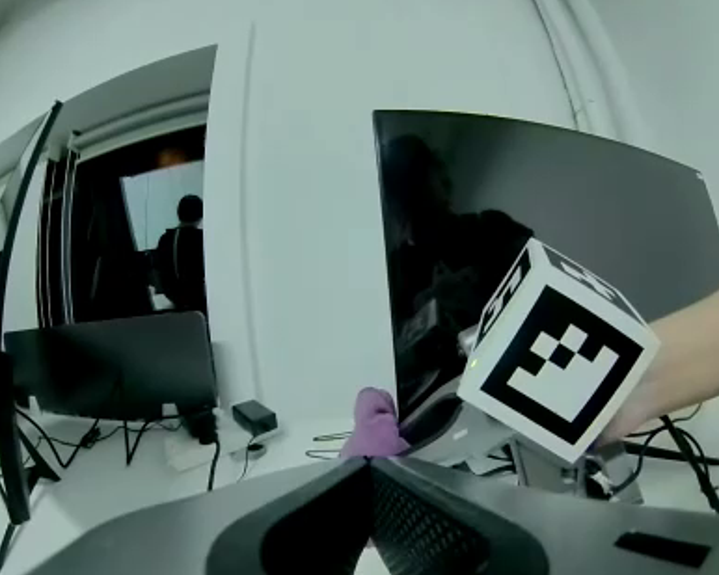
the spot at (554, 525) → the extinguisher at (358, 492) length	Not in the image
